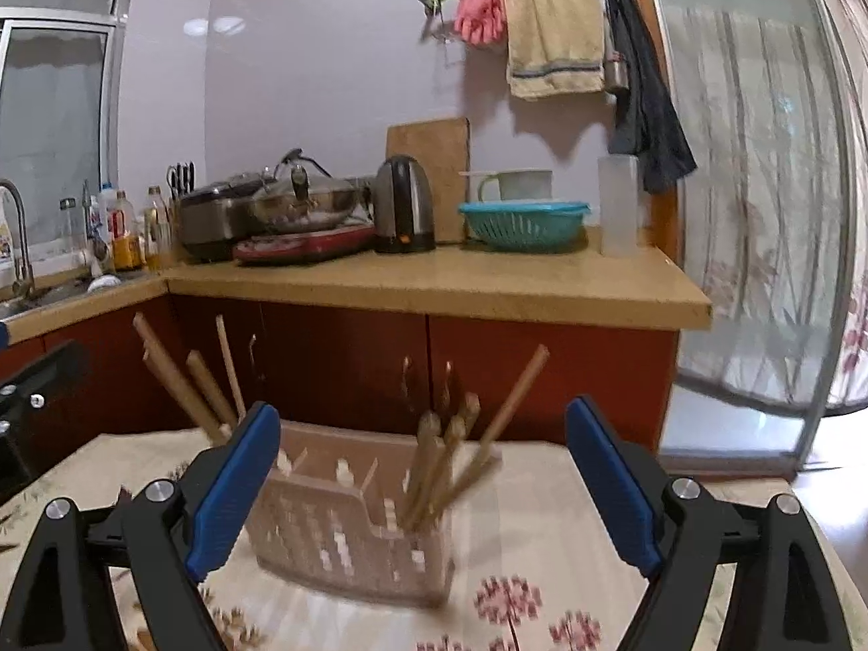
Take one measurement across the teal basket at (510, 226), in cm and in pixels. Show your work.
True size ~ 25.0 cm
Edge pixels: (469, 227), (581, 227)
Apparent size = 581 - 469 = 112 px
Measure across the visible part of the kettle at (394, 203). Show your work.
True size ~ 14.0 cm
Edge pixels: (373, 204), (432, 202)
Apparent size = sqrt((432 - 373)**2 + (204 - 202)**2) = 59 px
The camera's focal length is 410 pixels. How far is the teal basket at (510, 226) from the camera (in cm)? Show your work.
Distance = focal length * true size / apparent size = 410 * 25.0 / 112 = 91.5 cm
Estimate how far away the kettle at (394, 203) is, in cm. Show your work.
Distance = focal length * true size / apparent size = 410 * 14.0 / 59 = 97.3 cm
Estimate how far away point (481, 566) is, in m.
0.315
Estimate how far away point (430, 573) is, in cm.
25.9
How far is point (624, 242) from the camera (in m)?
0.763
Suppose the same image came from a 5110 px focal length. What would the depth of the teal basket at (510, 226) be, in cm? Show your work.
Distance = focal length * true size / apparent size = 5110 * 25.0 / 112 = 1140.6 cm
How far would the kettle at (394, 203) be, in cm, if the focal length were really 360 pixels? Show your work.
Distance = focal length * true size / apparent size = 360 * 14.0 / 59 = 85.4 cm
